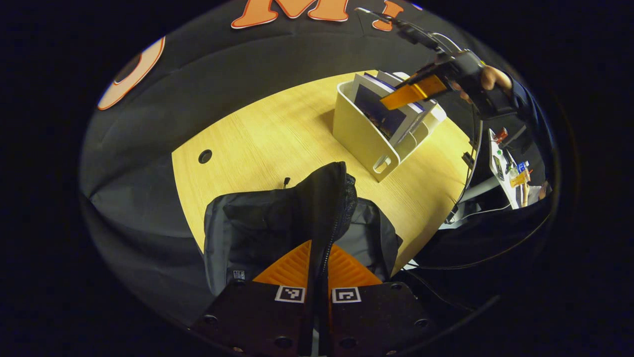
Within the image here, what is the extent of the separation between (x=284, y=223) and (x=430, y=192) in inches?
17.83

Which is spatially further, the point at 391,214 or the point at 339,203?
the point at 391,214

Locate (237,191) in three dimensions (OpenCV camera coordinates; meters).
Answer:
(-0.222, 0.040, 0.408)

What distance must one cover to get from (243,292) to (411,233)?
1.485 feet

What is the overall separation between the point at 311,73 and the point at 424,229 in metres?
0.78

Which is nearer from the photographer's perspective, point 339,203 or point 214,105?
point 339,203

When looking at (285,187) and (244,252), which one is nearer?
(244,252)

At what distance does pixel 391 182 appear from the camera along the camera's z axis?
1.420 feet

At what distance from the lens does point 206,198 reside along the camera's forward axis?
1.302 ft

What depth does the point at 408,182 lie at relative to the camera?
0.43m

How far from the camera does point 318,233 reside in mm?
127

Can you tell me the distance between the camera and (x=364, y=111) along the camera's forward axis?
13.26 inches

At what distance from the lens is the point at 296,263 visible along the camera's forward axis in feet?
0.32

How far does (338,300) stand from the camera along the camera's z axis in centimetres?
5.5

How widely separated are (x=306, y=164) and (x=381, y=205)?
0.24 metres

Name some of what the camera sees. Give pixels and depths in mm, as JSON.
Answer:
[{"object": "bookshelf", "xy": [363, 139], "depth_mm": 366}, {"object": "black schoolbag", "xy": [278, 228], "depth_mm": 325}, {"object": "wooden table", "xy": [258, 134], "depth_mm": 487}, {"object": "zipper", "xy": [338, 218], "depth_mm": 127}]

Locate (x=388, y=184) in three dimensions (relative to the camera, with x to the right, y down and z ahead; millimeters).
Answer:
(207, 20, 429)

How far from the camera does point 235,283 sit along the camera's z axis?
6.0 cm
